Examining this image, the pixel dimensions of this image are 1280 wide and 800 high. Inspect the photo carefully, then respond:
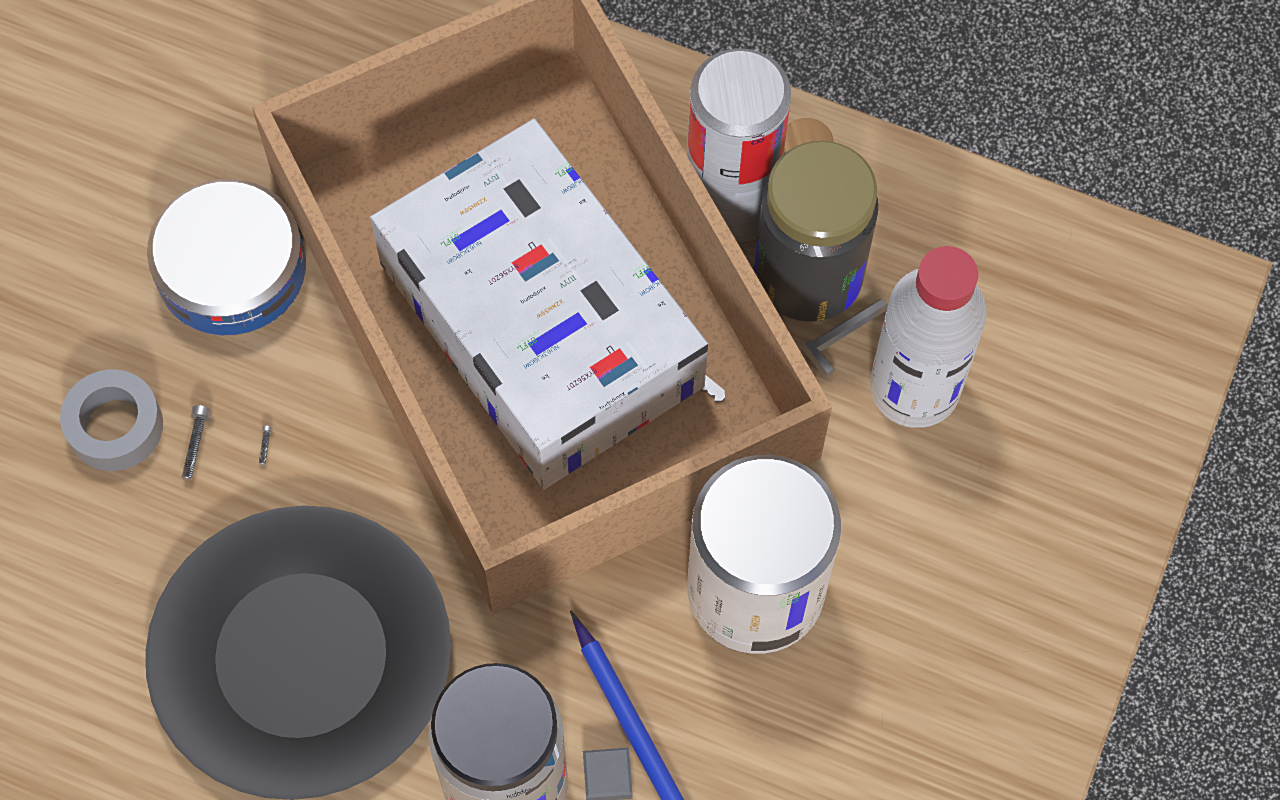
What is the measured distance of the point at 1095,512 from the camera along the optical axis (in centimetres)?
127.3

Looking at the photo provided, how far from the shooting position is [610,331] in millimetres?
1239

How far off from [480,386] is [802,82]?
3.311 ft

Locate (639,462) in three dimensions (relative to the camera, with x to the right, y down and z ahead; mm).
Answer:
(0, 34, 1279)

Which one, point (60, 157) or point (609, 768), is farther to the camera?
point (60, 157)

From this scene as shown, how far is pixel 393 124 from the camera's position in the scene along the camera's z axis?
135.4 centimetres

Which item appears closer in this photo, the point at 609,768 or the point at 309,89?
the point at 609,768

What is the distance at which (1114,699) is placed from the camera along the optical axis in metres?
1.233

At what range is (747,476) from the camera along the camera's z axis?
1.162 meters

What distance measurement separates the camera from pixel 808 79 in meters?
2.198

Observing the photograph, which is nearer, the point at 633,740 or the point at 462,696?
the point at 462,696

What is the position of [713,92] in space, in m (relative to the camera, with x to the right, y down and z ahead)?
(0.038, -0.161, 1.219)

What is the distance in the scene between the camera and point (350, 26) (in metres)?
1.388

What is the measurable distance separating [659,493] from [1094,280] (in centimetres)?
30.1

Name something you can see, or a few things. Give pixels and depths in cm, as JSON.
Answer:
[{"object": "can", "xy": [738, 132], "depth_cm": 121.3}, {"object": "plate", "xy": [297, 652], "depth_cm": 123.6}]

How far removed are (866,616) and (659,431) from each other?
153 millimetres

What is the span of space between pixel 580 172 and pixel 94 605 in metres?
0.367

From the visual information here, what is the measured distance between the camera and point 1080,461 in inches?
50.57
